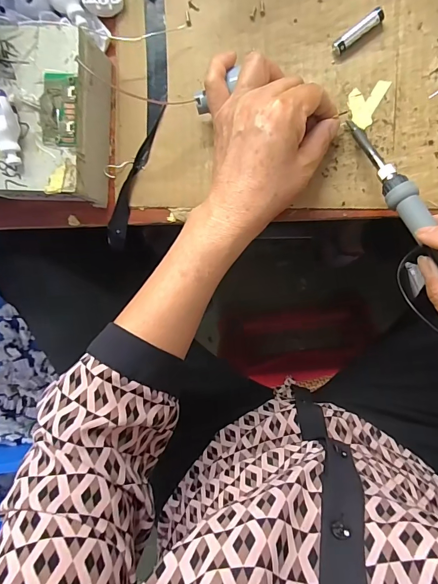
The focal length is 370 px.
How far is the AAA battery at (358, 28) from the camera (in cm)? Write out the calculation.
Edge pixels: (332, 53), (383, 11)
Real size: about 5.2 cm
Apparent size = sqrt((383 - 332)^2 + (53 - 11)^2) = 66 px
Depth = focal length * real size / apparent size = 370 * 5.2 / 66 = 29.2 cm
